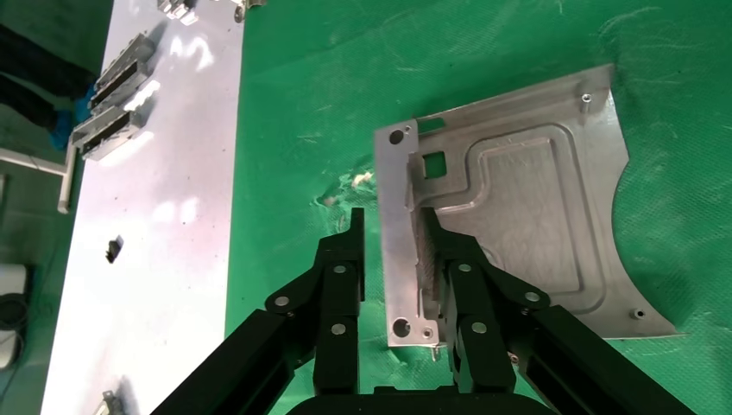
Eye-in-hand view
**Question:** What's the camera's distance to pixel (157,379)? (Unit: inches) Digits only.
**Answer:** 14.6

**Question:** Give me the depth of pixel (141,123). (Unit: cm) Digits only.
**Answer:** 50.6

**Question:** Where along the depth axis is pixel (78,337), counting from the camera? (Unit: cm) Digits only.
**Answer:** 45.1

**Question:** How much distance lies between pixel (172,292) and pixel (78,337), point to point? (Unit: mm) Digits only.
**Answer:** 169

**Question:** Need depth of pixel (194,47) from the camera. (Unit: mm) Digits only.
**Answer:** 494

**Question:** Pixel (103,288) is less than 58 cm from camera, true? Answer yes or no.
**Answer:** Yes

